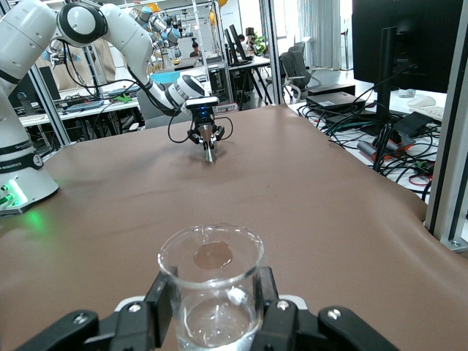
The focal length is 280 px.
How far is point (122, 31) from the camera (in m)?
0.846
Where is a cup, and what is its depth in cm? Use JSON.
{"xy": [210, 262], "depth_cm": 15.6}
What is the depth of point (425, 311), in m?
0.375
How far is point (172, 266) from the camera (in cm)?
14.5
